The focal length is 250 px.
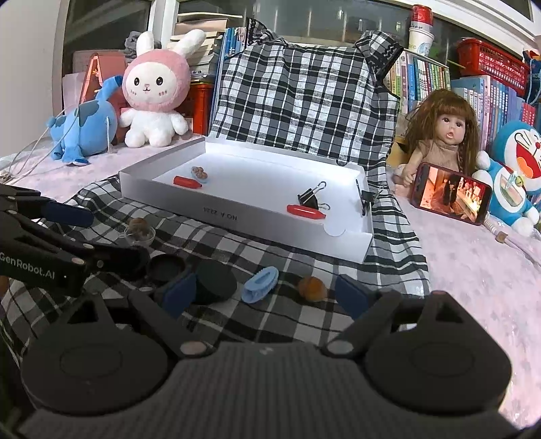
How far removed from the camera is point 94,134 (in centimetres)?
41.3

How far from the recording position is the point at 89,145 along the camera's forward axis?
1.363ft

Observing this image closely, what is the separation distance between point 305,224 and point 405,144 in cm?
40.5

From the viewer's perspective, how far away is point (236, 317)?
6.48 inches

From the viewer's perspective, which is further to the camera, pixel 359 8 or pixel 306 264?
pixel 359 8

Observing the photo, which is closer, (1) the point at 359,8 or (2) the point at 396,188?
(2) the point at 396,188

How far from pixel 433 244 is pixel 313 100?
0.373 metres

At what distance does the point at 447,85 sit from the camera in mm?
443

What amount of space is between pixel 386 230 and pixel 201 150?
1.166 feet

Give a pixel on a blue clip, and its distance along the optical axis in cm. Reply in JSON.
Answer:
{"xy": [260, 283], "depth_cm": 18.5}

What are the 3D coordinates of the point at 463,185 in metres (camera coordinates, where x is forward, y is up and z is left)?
(0.342, 0.052, -0.342)

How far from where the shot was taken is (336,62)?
18.00 inches

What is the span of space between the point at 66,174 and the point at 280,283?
1.411ft

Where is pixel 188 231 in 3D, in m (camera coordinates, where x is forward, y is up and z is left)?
(0.243, -0.016, 0.079)

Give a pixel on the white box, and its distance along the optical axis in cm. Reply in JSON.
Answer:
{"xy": [236, 215], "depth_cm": 24.6}

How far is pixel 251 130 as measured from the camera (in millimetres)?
527

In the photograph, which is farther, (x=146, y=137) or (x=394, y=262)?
(x=146, y=137)

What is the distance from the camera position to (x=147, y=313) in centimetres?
6.9

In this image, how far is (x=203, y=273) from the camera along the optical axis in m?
0.175
